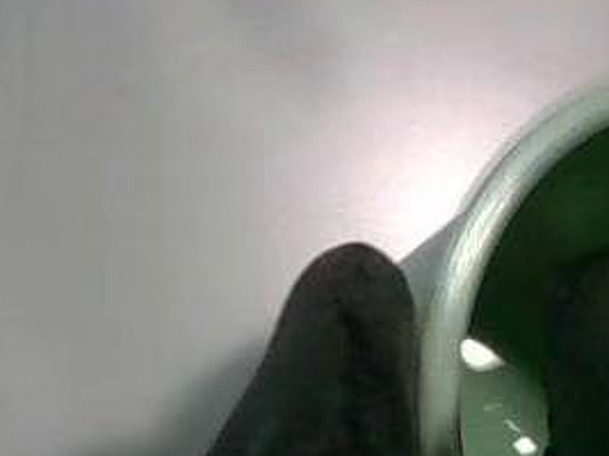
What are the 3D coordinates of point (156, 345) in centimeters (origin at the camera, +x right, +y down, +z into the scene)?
(-2.6, 2.1, 17.1)

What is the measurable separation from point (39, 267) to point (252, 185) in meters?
0.041

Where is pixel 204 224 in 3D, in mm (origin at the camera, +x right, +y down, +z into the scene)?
(-18, -1, 178)

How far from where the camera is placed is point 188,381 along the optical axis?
170 mm

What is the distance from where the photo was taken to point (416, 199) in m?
0.184

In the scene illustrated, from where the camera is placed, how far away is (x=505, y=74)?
7.63 inches

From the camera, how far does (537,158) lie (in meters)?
0.100

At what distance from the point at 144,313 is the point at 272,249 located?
26mm

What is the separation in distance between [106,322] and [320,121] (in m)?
0.056

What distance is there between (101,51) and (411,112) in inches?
2.43

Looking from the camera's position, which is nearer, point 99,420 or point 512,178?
point 512,178

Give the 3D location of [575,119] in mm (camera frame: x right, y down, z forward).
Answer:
(30, -12, 99)

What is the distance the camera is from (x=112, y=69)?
0.183m

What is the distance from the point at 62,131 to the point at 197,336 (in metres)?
0.046

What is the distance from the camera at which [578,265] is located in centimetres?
8.9

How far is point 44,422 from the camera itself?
0.166 meters

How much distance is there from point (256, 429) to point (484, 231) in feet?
0.127

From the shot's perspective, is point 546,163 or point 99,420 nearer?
point 546,163

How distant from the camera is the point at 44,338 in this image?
16.9 cm

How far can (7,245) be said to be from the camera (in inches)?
6.79

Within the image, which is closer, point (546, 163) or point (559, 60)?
point (546, 163)
